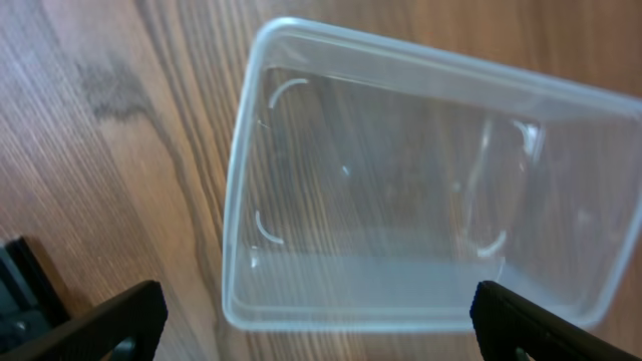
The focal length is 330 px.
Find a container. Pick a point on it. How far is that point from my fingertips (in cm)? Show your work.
Where the fingertips would meet: at (318, 297), depth: about 9.5 cm
Container: at (435, 174), depth: about 32.1 cm
Ahead = object depth - fingertip depth = 32.1 - 9.5 = 22.6 cm
Right of the fingertips: about 11.4 cm
Down from the fingertips: about -4.0 cm
Straight-line distance = sqrt(ahead^2 + right^2 + down^2) = sqrt(22.6^2 + 11.4^2 + (-4.0)^2) = 25.6 cm
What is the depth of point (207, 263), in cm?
28.7
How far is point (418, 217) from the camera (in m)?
0.326
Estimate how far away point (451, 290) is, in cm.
35.5
